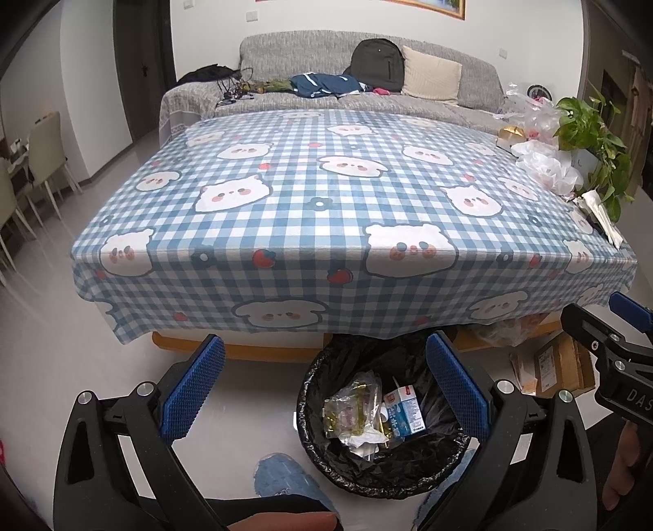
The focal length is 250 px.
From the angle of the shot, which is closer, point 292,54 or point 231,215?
point 231,215

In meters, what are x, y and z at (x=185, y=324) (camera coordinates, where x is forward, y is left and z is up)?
(0.348, 0.219, -0.090)

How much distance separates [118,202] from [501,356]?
40.31 inches

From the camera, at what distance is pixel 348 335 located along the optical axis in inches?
15.34

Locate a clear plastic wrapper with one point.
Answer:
(351,409)

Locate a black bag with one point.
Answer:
[363, 484]

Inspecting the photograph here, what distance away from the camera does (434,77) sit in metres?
1.157

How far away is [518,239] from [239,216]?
1.159ft

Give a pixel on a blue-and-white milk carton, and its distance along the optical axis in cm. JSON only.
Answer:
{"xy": [404, 411], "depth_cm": 43.5}

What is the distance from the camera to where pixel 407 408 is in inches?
17.29

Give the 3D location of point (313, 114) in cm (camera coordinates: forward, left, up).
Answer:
(59.0, 2.9, 41.6)

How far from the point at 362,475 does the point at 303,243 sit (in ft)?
1.100

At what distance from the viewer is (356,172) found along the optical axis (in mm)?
343

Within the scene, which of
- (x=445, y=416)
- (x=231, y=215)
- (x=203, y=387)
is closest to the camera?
(x=203, y=387)

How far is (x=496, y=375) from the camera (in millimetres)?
563

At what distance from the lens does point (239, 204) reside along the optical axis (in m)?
0.286

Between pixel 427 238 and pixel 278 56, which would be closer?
pixel 427 238

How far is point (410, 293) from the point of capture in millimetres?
289

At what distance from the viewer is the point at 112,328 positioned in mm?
306

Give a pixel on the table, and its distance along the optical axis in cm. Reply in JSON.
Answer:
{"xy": [326, 196], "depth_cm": 29.8}

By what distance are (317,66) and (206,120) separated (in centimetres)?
108.1
